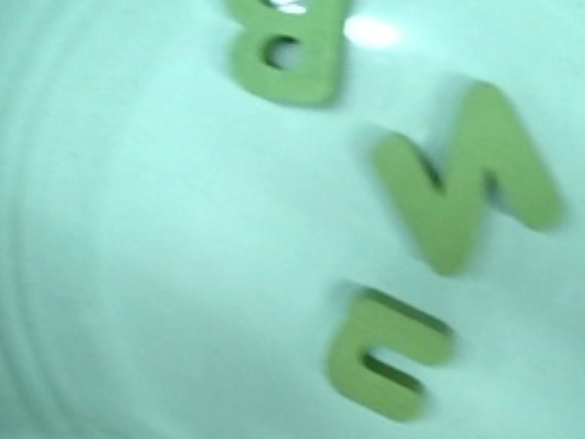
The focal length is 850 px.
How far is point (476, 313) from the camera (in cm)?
18.6
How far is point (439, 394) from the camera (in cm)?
19.2
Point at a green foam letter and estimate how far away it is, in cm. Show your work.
Pixel: (494, 156)
Endpoints: (400, 215), (531, 145)
Apparent span = sqrt((531 - 400)**2 + (215 - 145)**2) = 149 px
Actual span ~ 3.0 cm
Depth = focal length * actual span / apparent span = 850 * 3.0 / 149 = 17.1 cm
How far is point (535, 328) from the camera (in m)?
0.184
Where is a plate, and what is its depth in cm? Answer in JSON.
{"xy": [374, 123], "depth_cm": 17.9}
